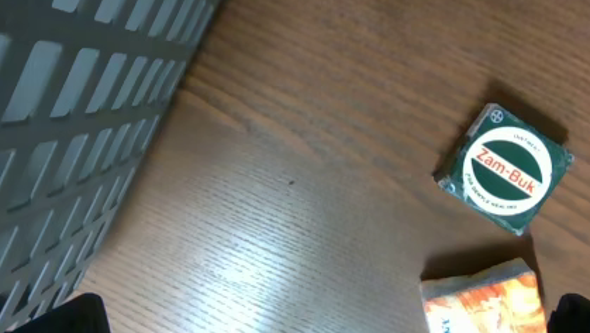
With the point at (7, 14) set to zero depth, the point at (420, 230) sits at 0.196 meters.
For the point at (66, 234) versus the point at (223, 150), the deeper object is the point at (223, 150).
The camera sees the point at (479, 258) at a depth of 0.313 meters.
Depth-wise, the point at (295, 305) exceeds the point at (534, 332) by 0.052 meters.
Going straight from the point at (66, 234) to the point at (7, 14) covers 0.155 meters.
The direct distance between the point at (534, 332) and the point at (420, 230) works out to 0.096 meters.
